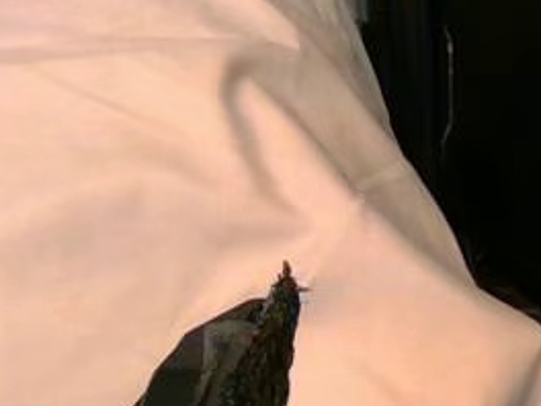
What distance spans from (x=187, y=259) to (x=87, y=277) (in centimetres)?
2.7

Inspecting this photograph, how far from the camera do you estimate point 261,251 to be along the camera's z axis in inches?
9.69

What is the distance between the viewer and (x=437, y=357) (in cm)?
23.1

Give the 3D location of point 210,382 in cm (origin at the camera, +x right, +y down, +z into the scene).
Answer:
(-0.6, 1.8, 8.4)

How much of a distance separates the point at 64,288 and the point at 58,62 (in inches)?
3.63

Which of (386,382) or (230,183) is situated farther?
(230,183)

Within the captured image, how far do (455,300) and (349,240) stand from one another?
37mm

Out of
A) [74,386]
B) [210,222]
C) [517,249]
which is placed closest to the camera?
[74,386]

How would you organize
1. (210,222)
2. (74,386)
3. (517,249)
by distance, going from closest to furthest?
(74,386), (210,222), (517,249)

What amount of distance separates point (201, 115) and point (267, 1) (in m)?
0.083

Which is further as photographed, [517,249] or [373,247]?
[517,249]

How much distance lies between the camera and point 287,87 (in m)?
0.296

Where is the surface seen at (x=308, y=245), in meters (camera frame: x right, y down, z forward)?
(0.012, 0.012, 0.249)

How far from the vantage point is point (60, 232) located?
9.65 inches

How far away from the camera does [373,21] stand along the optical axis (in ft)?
1.476

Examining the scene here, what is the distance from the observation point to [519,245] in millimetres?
797

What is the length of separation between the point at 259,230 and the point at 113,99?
0.069 meters

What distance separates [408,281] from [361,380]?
1.34 inches

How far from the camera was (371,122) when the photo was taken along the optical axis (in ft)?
1.065

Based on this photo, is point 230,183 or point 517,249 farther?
point 517,249

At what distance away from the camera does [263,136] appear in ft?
0.891

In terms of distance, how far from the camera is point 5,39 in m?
0.305

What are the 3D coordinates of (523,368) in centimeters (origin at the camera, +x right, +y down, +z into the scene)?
(7.3, 4.8, 23.1)
